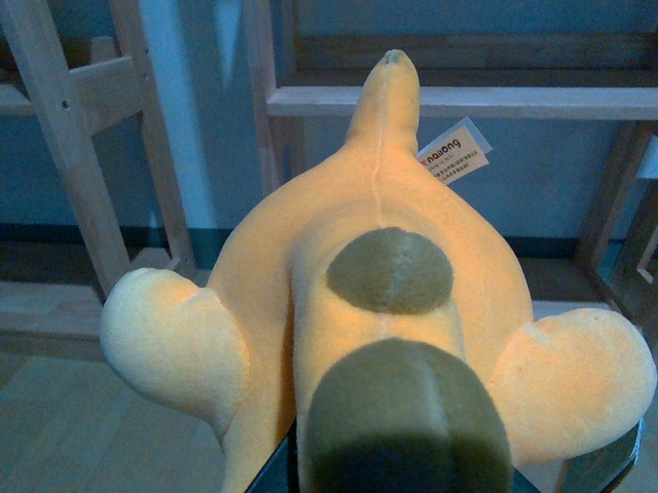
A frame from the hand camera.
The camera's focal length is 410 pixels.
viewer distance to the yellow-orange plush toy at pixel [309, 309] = 7.3 cm
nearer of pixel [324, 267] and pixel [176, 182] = Pixel [324, 267]
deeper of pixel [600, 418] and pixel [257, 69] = Pixel [257, 69]
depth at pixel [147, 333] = 11.9 cm
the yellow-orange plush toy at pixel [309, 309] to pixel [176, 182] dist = 87.7 cm
